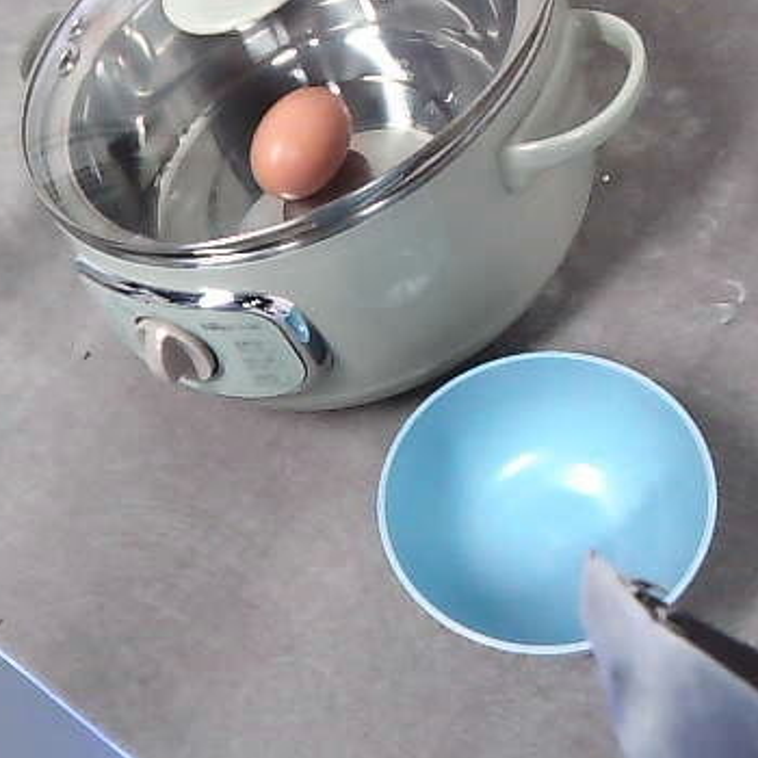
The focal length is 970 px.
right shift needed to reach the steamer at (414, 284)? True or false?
True.
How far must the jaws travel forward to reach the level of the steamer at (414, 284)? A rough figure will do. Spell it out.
Two hundred fifty-five millimetres.
